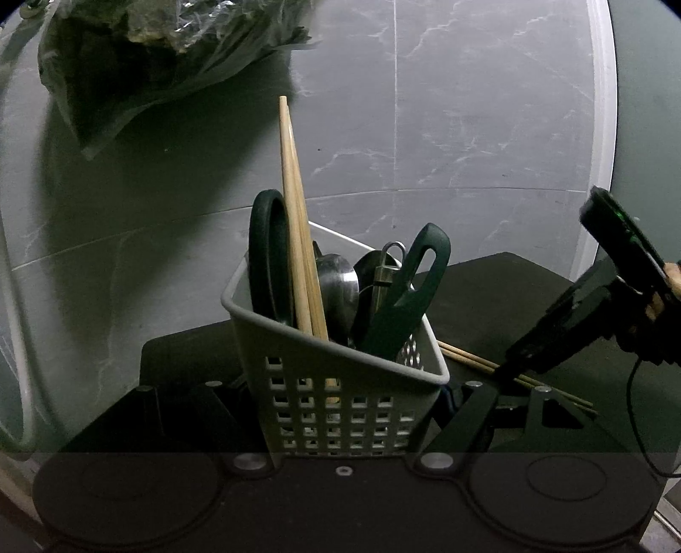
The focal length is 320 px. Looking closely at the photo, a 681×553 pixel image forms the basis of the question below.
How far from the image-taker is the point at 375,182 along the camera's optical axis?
16.48 inches

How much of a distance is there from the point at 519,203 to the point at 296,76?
52.2 centimetres

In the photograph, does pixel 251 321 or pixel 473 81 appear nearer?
pixel 251 321

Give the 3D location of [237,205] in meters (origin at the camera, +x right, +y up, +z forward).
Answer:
(-0.120, 0.098, 0.348)

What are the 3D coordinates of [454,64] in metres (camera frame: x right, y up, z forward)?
(0.179, 0.356, 0.384)

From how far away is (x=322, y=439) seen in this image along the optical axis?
11.7 cm

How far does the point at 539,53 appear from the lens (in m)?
0.441

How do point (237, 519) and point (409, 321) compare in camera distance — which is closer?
point (237, 519)

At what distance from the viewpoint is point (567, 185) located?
0.670 m

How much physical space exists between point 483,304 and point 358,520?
1.441 ft

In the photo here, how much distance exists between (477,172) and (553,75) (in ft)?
1.291

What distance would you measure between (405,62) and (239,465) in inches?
18.73

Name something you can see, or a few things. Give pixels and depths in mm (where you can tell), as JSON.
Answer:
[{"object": "plastic bag", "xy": [141, 55], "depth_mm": 130}, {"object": "grey perforated utensil basket", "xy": [341, 400], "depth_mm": 107}, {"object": "white hose", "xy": [17, 332]}, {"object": "grey marble-tiled floor", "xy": [447, 128], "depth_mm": 431}]

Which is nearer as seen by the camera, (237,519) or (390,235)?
(237,519)

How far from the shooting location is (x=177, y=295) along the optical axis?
14.00 inches

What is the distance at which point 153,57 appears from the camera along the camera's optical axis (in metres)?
0.137

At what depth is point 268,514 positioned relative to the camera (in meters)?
0.044

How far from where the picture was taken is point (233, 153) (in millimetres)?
319
